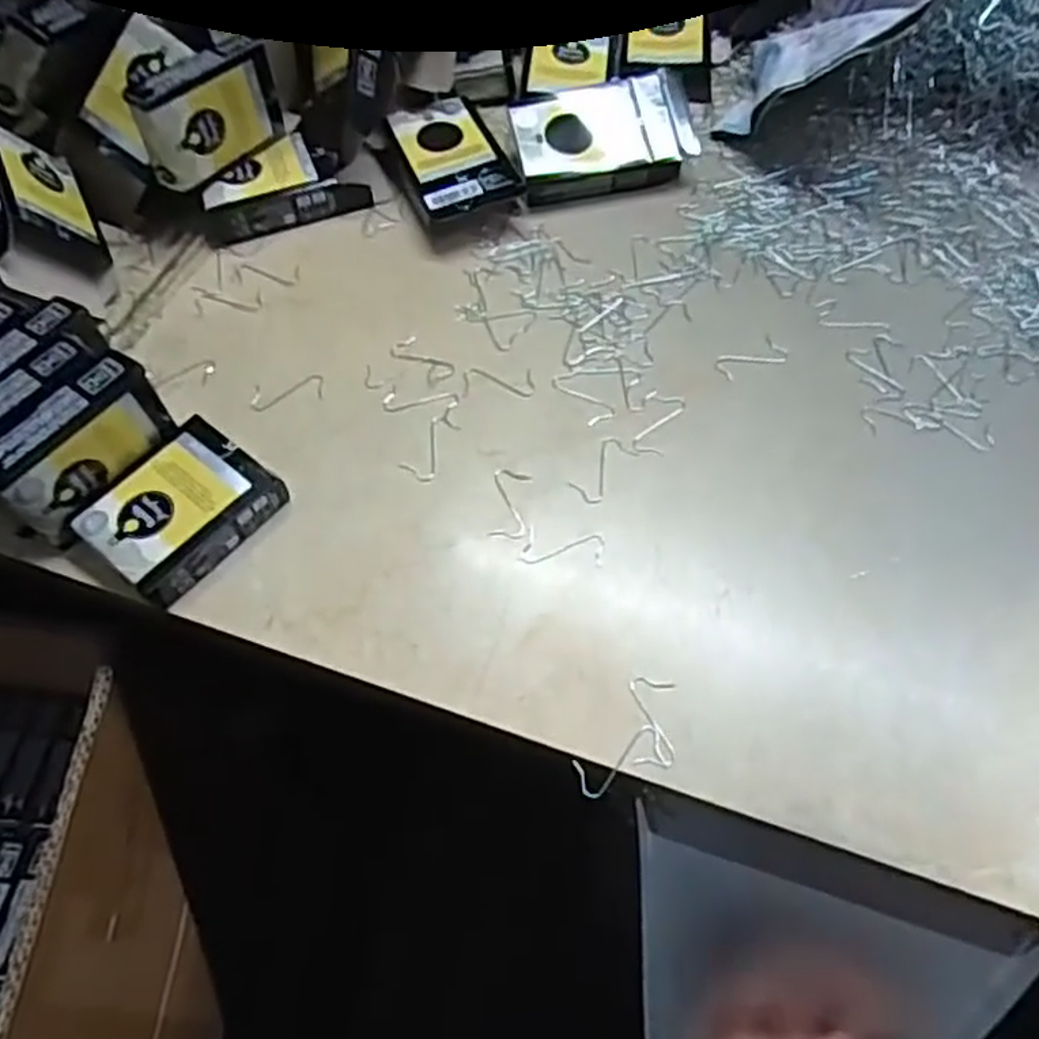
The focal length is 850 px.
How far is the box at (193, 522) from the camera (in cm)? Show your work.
Edges: (114, 570), (246, 452)
Real size ≈ 7.7 cm
Size in the image = √((246 − 114)² + (570 − 452)²) = 177 px
Depth = focal length × real size ÷ size in the image = 850 × 7.7 ÷ 177 = 37.0 cm
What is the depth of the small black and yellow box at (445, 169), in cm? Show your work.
Edges: (434, 102), (471, 214)
Real size ≈ 6.6 cm
Size in the image = √((471 − 434)² + (214 − 102)²) = 118 px
Depth = focal length × real size ÷ size in the image = 850 × 6.6 ÷ 118 = 47.5 cm
